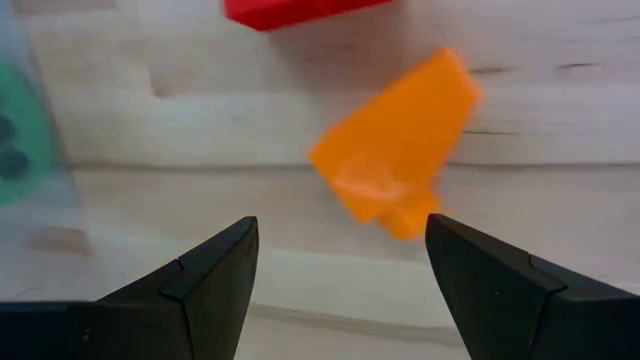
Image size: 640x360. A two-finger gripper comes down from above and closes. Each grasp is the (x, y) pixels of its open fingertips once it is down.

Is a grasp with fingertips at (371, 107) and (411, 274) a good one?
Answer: No

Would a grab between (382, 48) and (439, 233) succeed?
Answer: Yes

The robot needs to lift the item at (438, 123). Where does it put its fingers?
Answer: [[301, 153], [479, 145]]

